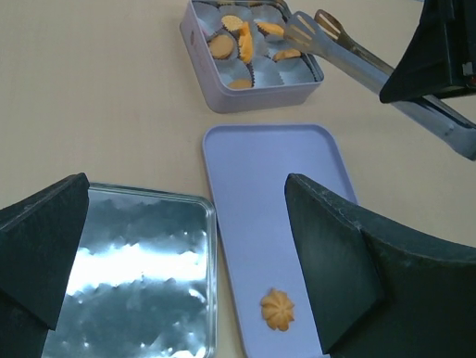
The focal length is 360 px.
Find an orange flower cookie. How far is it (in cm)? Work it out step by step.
Location: (277, 306)
Edge pixels: (264, 297), (289, 321)
Size in pixels = sqrt((289 - 264)**2 + (321 - 297)**2) = 35 px
Real size ~ 3.7 cm
Depth = focal length * real size / size in pixels = 360 * 3.7 / 35 = 38.1 cm
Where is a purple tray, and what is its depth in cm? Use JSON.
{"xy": [250, 159], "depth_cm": 50.7}
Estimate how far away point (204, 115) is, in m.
0.520
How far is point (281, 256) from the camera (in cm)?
45.4
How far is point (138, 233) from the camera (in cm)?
41.4
